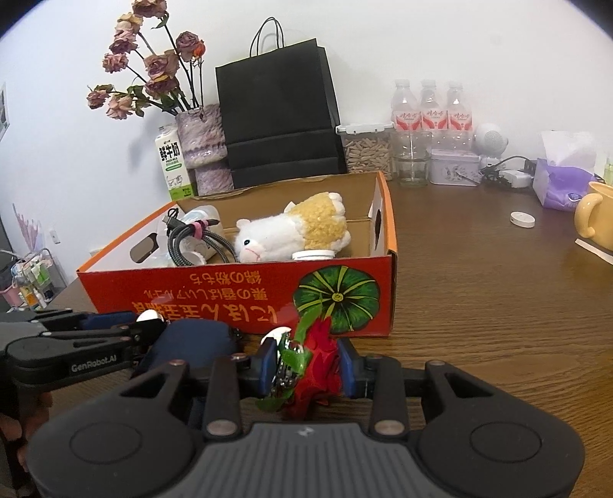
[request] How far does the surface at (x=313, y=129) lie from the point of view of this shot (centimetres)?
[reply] 53.3 centimetres
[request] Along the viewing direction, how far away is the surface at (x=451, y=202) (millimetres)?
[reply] 419 millimetres
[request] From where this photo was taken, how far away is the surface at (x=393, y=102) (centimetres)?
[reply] 52.9 centimetres
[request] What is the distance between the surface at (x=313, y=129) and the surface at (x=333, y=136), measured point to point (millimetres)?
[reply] 45 millimetres
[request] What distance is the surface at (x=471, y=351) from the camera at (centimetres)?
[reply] 17.7 centimetres
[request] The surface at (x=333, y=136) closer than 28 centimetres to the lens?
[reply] no
